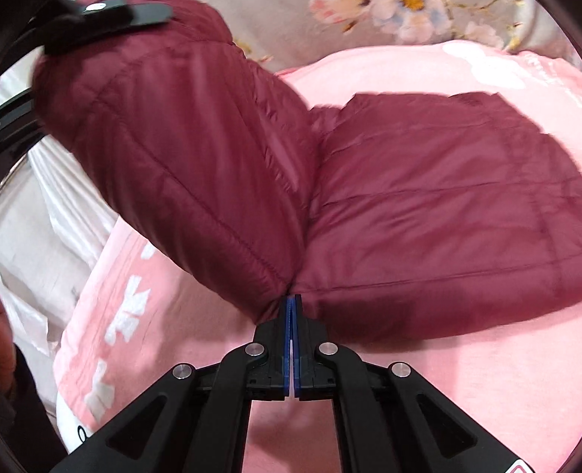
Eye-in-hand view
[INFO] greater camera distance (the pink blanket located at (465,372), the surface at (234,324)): the surface at (234,324)
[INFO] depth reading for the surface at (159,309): 23.9 cm
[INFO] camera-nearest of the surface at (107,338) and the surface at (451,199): the surface at (451,199)
